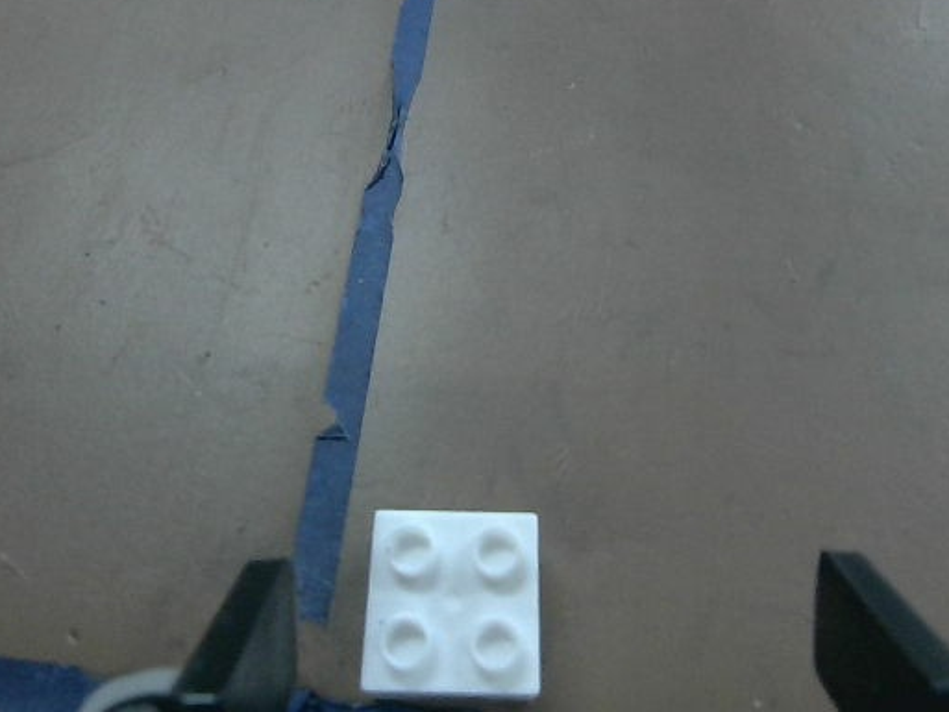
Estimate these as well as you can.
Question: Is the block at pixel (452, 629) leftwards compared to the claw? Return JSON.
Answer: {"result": true}

